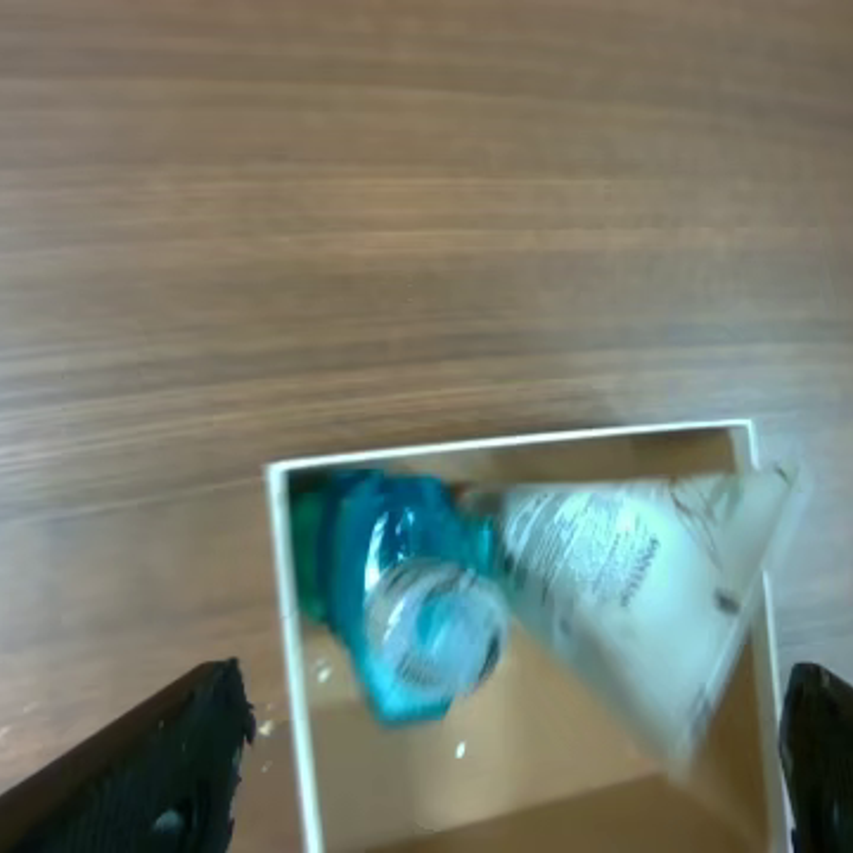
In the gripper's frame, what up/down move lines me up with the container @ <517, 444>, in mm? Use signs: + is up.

-97

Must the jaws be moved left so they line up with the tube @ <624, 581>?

No.

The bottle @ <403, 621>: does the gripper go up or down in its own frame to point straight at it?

down

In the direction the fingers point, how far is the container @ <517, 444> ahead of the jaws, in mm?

257

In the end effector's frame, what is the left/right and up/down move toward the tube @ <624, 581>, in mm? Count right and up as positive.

(30, -60)

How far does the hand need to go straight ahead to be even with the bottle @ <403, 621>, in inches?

3.1

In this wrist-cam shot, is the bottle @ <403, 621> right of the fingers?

No.

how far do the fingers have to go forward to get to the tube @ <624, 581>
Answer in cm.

10.2

